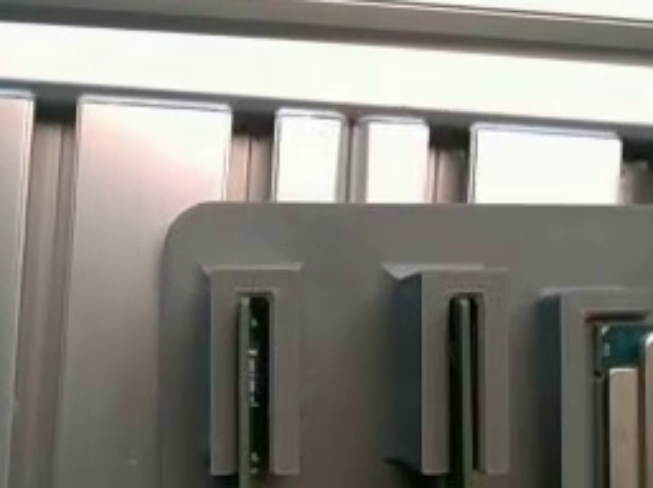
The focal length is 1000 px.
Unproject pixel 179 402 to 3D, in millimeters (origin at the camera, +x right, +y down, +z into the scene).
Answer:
(-29, 31, 192)

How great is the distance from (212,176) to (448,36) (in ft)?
0.187

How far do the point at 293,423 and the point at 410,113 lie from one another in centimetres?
7.2

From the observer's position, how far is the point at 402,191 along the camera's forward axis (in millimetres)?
206

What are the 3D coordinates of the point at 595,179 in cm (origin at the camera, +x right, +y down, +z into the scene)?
(5.4, -1.3, 21.1)

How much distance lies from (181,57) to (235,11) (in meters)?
0.015

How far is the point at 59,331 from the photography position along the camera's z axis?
19.5 centimetres

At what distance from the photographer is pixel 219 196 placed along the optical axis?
0.200 meters

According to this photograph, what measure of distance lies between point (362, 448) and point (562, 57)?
92mm

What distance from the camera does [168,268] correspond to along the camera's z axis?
19.3 cm

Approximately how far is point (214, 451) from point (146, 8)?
93 mm

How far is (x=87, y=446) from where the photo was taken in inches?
7.50

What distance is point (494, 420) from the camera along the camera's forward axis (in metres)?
0.172

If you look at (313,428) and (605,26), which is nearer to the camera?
(313,428)

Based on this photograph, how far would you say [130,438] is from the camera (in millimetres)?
192

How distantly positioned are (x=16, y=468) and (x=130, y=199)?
0.058m

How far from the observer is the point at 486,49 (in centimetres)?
21.3

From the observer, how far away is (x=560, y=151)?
8.30 inches

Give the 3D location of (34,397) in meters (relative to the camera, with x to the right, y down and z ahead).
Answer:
(-0.058, 0.030, 0.192)
